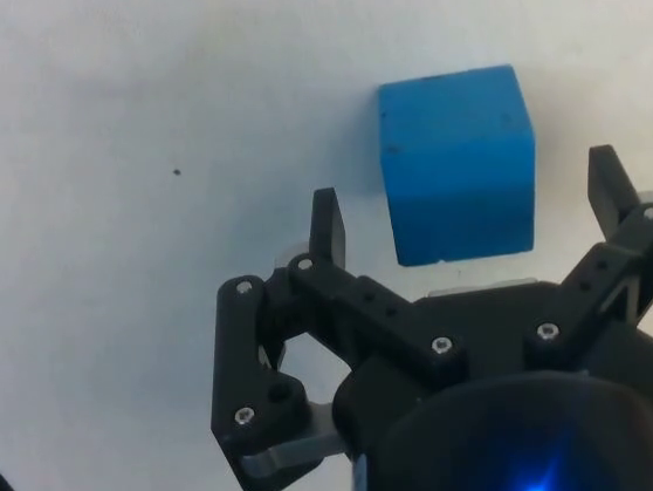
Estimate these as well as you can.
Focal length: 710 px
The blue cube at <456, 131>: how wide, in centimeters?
Close to 4.9 cm.

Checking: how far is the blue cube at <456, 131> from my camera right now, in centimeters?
Roughly 23.2 cm.

